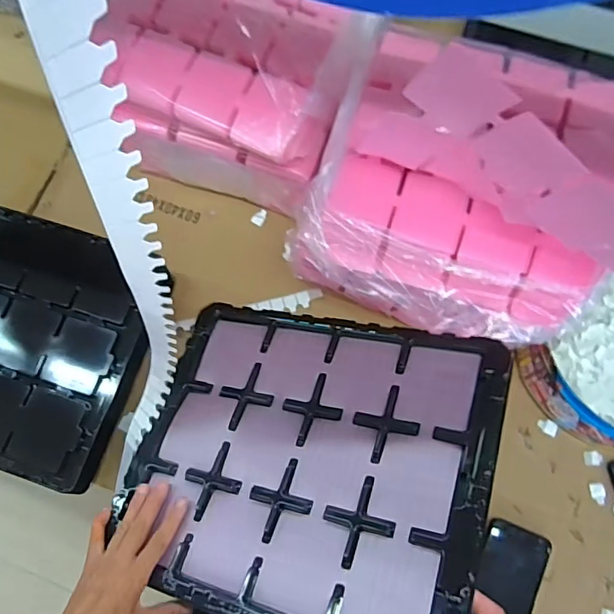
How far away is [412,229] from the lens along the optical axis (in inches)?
24.31

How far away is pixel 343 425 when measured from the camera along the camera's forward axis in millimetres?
534

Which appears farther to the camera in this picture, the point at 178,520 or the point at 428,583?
the point at 178,520

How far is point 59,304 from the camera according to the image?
686 millimetres

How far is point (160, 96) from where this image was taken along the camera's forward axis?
67.0 cm

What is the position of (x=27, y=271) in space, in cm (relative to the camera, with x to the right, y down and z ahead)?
(-39.2, -4.8, 69.7)

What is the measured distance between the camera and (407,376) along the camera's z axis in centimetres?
55.2

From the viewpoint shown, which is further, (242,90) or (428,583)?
(242,90)

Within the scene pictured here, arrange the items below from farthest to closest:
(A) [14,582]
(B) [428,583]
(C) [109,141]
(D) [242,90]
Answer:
(A) [14,582], (D) [242,90], (B) [428,583], (C) [109,141]

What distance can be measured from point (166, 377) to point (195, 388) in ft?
0.243

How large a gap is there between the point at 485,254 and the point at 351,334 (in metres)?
0.176

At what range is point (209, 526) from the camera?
19.58 inches

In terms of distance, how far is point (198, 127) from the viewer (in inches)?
27.05

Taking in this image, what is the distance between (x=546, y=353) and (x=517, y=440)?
0.127 meters

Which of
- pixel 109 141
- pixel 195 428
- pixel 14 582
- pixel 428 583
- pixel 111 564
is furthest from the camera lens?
pixel 14 582

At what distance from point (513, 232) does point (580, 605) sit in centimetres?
47.6

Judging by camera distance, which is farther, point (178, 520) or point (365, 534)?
point (178, 520)

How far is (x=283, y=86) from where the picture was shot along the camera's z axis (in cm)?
66.0

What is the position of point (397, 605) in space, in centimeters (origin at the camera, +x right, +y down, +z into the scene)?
(7.7, 25.4, 41.3)

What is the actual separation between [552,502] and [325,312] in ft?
1.321

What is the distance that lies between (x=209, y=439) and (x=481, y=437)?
0.931ft

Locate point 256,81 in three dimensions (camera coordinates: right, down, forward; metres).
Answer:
(-0.066, -0.278, 0.677)

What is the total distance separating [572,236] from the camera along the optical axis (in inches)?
20.58
